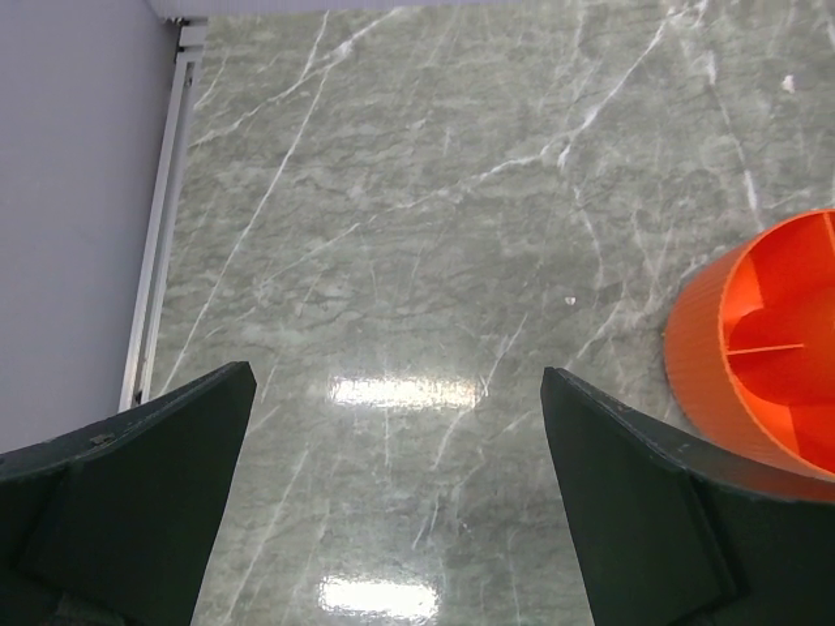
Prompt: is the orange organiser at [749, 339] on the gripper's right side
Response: yes

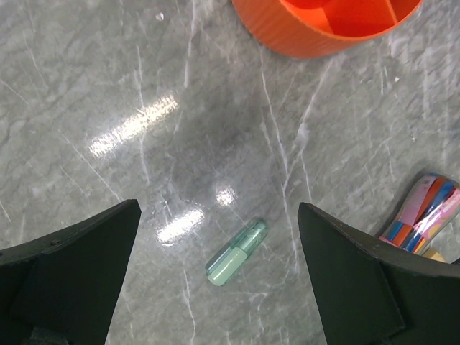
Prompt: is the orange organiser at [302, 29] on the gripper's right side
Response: yes

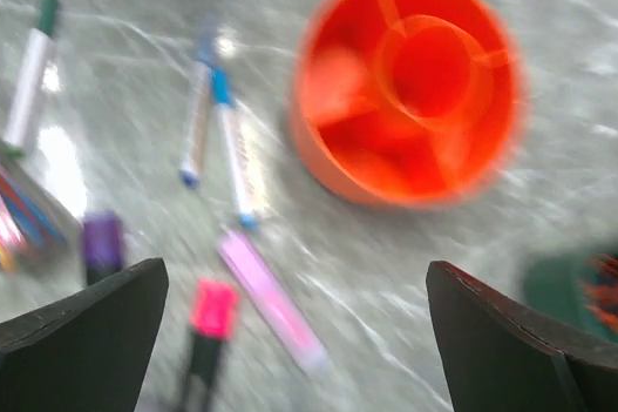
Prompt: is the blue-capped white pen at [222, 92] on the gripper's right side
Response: no

